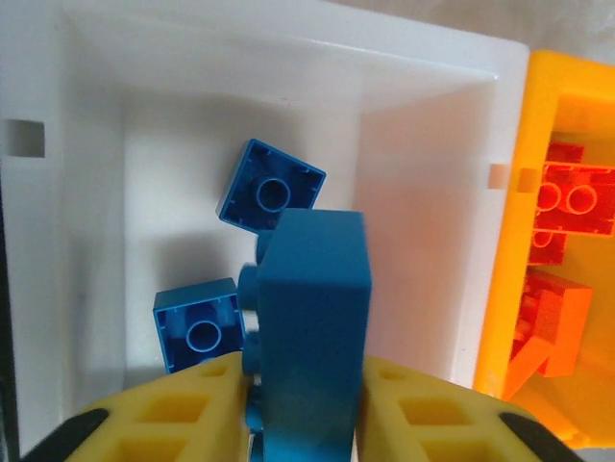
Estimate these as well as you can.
Ignoring horizontal offset, is the orange bin at (504, 242) down or up from the white bin at (423, 144) in the frame?

down

Should the gripper be moved down or up in the picture so that it moves away from the blue brick at (314, 308)?

down

Which way across the photo must the orange bin at (504, 242) be dragged so that it reaches the blue brick at (314, 308)? Answer right or left.

left

Is the white bin at (423, 144) positioned on the right or on the left of the blue brick at (314, 308), as seen in the image?

right

Advancing 10 centimeters: do the gripper fingertips stop short of the white bin at (423, 144)? True or false?

false

Would a robot that picked up the blue brick at (314, 308) and carried it to the white bin at (423, 144) need to move it farther from the camera or closer to the camera?

farther

Depth check: is the blue brick at (314, 308) closer to or farther from the camera than the orange bin at (504, 242) is? Answer closer or farther.

closer

